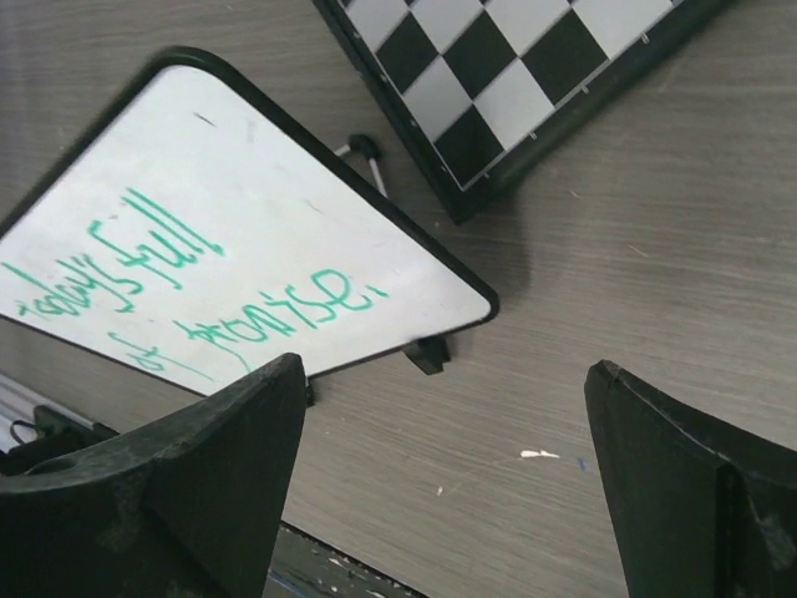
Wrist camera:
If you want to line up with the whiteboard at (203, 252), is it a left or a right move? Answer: left
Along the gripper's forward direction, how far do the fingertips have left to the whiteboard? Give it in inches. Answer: 4.9 inches
